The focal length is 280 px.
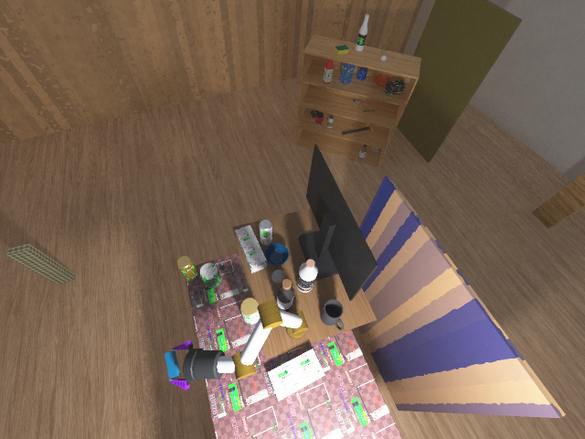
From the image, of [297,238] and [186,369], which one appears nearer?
[186,369]

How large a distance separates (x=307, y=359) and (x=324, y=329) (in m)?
0.133

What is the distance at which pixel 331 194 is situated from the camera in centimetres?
97.3

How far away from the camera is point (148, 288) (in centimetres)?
197.2

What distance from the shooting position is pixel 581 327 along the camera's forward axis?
2.007 m

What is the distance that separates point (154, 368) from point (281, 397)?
1190 mm

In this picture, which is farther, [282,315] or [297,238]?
[297,238]

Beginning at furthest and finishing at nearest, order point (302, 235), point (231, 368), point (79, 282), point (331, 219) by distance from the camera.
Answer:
point (79, 282) > point (302, 235) > point (331, 219) > point (231, 368)

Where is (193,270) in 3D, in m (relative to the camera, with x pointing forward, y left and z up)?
(1.072, 0.379, -0.194)

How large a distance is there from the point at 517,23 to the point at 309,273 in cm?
217.0

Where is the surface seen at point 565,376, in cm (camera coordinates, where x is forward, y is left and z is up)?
(182.4, -177.6, -102.0)

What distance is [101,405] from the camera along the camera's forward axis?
1.590 meters

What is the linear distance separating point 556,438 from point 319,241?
1923 millimetres

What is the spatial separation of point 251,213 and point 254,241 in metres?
1.232

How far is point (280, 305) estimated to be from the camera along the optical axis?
1.021 meters

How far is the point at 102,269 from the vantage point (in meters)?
2.028

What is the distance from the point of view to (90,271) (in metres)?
2.015

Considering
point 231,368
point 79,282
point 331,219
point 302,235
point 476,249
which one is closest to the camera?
point 231,368

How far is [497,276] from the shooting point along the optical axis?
7.186 feet

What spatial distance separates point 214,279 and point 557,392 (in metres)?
2.263

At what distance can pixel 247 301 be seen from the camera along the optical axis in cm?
97.6

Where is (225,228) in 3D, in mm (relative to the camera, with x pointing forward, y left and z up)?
(2280, 547, -71)
